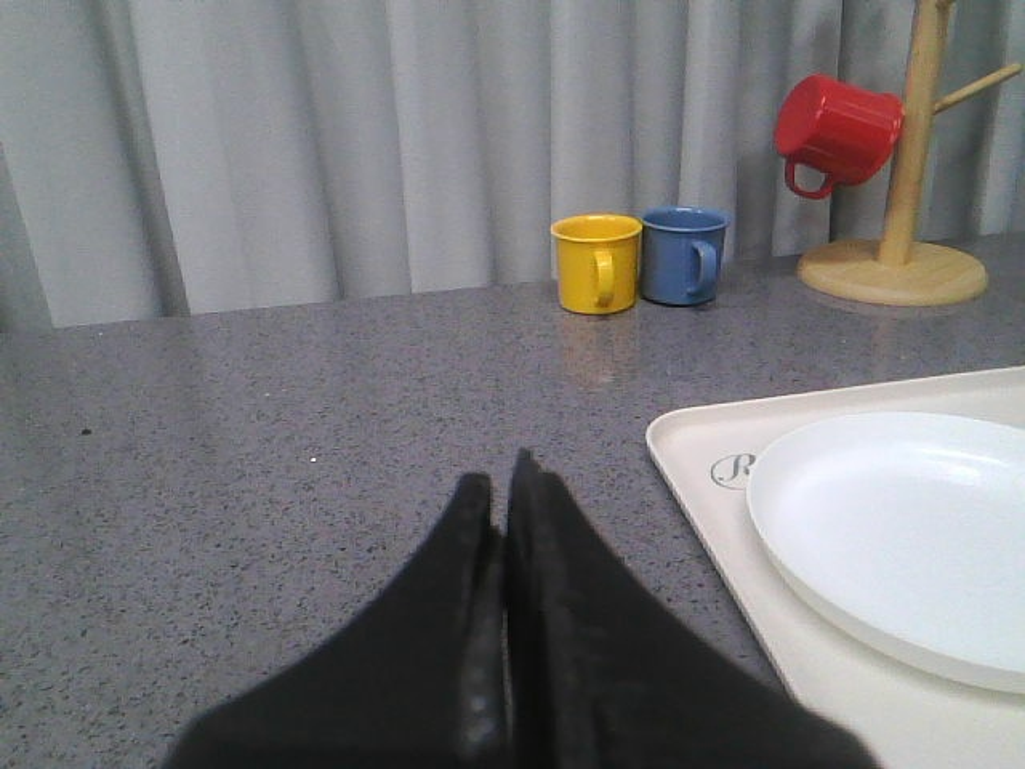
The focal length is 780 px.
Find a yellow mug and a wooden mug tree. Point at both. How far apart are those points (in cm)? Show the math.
Yellow mug: at (596, 244), depth ≈ 62.6 cm
Wooden mug tree: at (902, 271), depth ≈ 68.1 cm
Offset in the image plane ≈ 26.9 cm
Depth offset = 68.1 - 62.6 = 5.5 cm
Total distance = √(offset in the image plane² + depth offset²) = √(26.9² + 5.5²) = 27.5 cm
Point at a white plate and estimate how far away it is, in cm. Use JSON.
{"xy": [888, 513], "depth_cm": 39.0}
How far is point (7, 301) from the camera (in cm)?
69.5
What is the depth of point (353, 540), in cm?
39.6
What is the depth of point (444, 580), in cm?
8.5
